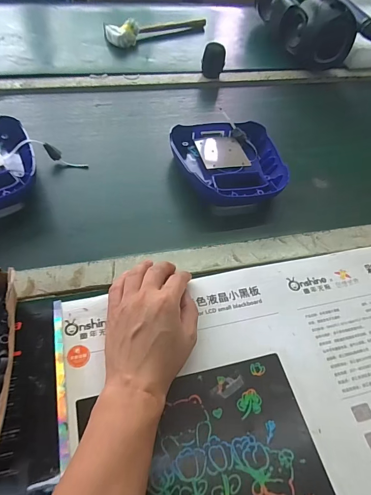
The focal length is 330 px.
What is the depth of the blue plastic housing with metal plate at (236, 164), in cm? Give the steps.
Edges: (177, 164), (285, 164)
Real span: about 17.1 cm
Apparent span = 285 - 177 = 108 px
Distance from the camera = focal length * real span / apparent span = 330 * 17.1 / 108 = 52.3 cm
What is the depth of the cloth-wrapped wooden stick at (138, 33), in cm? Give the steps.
Edges: (106, 40), (205, 19)
Real span: about 24.3 cm
Apparent span = sqrt((205 - 106)^2 + (40 - 19)^2) = 101 px
Distance from the camera = focal length * real span / apparent span = 330 * 24.3 / 101 = 79.4 cm
